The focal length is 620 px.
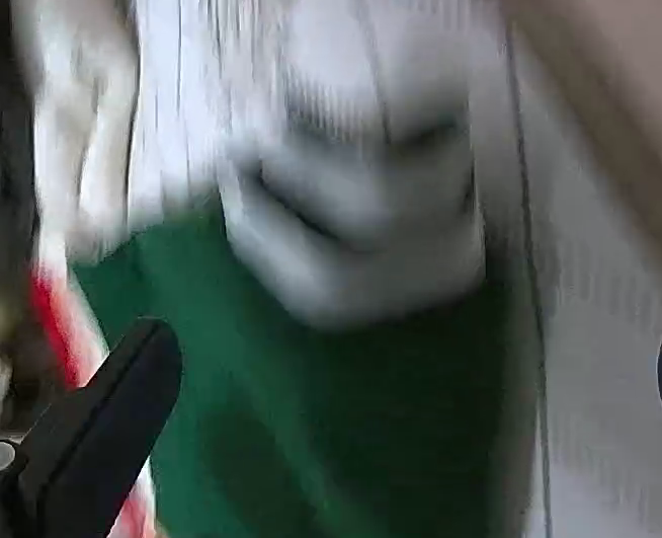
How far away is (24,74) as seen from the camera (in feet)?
1.42

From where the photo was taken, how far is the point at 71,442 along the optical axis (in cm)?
8.7

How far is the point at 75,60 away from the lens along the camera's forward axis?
1.316ft

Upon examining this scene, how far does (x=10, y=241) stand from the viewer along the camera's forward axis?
55.5 cm

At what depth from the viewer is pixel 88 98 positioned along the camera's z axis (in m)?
0.42

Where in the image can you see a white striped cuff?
[371, 213]

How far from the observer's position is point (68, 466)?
0.270 ft
